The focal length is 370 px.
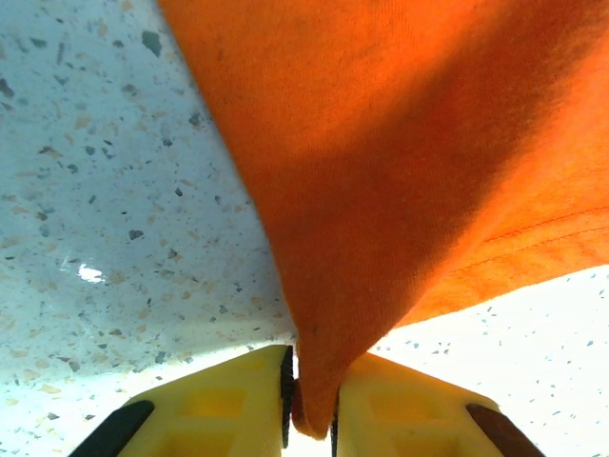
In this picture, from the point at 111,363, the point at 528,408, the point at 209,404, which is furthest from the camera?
the point at 528,408

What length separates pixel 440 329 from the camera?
0.118 metres

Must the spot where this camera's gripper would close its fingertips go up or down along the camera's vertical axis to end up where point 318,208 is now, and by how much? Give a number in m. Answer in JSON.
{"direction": "up", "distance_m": 0.039}

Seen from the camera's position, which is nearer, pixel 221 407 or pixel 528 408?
pixel 221 407

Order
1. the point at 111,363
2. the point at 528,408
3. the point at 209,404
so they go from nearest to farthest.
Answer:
the point at 209,404 → the point at 111,363 → the point at 528,408

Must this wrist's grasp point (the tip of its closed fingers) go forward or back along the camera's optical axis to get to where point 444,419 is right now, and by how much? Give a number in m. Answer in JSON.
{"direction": "back", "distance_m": 0.035}

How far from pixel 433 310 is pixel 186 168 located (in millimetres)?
80

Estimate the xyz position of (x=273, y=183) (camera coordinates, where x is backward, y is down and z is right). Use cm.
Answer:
(-8.4, -1.0, -0.7)

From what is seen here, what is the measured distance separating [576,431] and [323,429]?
0.153 m

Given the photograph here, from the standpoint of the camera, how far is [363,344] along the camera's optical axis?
0.259 feet

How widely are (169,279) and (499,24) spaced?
9.4 cm

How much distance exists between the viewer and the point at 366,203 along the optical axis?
86 millimetres

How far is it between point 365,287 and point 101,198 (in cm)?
6.0

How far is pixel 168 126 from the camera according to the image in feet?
0.250

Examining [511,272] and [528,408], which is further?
[528,408]

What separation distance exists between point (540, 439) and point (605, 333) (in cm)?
5.5

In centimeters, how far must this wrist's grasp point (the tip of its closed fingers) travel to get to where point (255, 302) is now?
2.1

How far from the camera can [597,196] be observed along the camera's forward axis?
4.29 inches

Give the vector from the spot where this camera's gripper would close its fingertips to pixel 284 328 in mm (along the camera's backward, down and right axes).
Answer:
(-9, -6, -7)

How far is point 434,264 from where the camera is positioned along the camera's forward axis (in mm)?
79

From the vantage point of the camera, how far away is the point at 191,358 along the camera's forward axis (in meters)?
0.099

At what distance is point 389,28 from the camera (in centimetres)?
7.8

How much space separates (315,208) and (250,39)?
0.038 metres

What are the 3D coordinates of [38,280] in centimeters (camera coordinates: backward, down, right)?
(-8.1, 1.2, -5.9)

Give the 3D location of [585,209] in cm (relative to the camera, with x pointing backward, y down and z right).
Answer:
(-11.1, -0.5, 8.5)

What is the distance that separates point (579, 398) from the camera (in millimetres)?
154
